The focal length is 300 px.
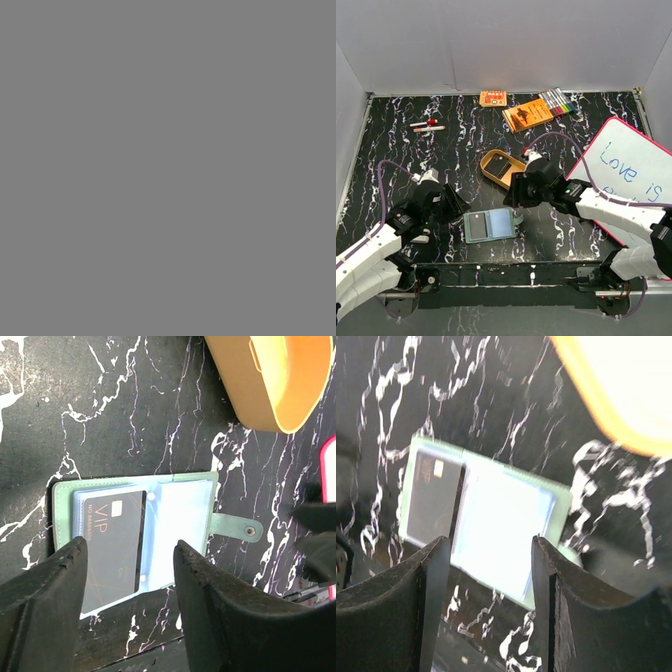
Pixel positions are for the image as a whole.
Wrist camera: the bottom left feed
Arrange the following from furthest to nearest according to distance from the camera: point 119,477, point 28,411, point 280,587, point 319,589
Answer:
point 319,589 → point 280,587 → point 119,477 → point 28,411

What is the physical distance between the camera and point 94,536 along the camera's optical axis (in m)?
0.200

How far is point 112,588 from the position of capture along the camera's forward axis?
0.225 meters

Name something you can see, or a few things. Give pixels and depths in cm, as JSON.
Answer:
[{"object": "card holder", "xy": [171, 510], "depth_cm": 25.0}]

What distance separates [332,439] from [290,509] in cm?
10.0

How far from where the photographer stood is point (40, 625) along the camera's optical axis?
2.82 inches

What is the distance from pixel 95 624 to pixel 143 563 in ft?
0.206

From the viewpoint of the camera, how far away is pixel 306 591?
56.0cm

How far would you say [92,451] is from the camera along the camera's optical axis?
19.5 cm

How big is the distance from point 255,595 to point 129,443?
0.515ft

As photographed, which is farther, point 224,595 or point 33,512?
point 33,512

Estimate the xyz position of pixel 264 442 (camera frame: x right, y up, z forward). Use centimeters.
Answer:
(10.1, 6.5, 33.5)

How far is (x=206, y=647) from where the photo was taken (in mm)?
85

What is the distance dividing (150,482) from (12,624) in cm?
17.9

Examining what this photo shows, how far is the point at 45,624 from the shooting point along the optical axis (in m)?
0.076

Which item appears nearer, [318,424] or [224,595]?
[224,595]

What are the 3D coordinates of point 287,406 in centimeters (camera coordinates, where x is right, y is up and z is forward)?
(11.3, 9.3, 30.4)

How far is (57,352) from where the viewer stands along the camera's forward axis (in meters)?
0.163
